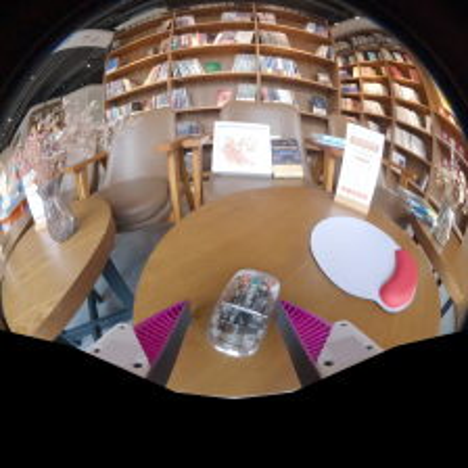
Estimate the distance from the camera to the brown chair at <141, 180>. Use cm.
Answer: Looks like 87.2 cm.
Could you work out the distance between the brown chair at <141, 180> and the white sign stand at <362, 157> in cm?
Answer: Around 98.5 cm, point to point.
